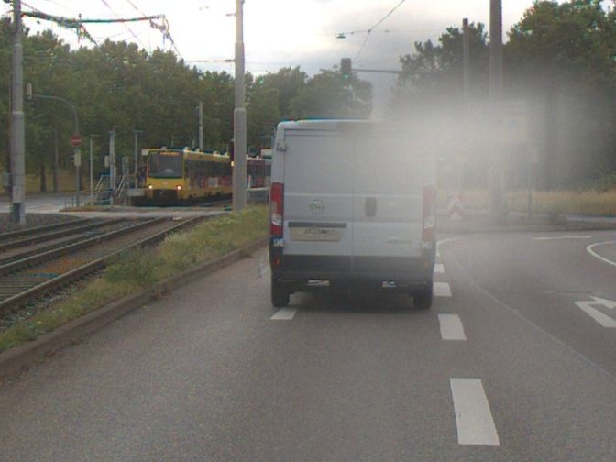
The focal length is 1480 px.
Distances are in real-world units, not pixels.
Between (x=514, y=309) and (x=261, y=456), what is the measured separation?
35.4ft

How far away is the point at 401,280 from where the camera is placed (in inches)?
675

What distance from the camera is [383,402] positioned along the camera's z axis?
1047 cm

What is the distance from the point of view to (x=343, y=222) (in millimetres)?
17160

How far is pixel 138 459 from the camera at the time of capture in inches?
324

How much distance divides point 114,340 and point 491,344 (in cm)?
373

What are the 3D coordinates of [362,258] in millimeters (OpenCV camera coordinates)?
(634, 301, 17188)

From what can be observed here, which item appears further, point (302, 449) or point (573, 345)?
point (573, 345)

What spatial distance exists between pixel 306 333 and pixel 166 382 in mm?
3943

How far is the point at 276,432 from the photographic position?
30.0 ft

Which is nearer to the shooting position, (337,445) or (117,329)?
(337,445)

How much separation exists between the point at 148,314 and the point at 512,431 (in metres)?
8.60

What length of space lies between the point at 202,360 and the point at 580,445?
474 centimetres

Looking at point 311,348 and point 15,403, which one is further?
point 311,348

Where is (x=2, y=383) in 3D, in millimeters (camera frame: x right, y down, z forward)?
(-2242, 1063, 10990)

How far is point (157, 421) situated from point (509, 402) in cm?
257

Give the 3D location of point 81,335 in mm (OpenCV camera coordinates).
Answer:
(-2179, 947, 14347)

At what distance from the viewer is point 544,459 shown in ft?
27.4

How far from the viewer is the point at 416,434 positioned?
9.27m

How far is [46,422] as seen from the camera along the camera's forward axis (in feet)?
30.9

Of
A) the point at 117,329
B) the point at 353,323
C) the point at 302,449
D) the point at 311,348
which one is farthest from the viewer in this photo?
the point at 353,323

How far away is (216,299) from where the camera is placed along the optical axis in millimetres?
19734

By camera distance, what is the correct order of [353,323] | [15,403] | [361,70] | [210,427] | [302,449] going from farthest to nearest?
1. [361,70]
2. [353,323]
3. [15,403]
4. [210,427]
5. [302,449]
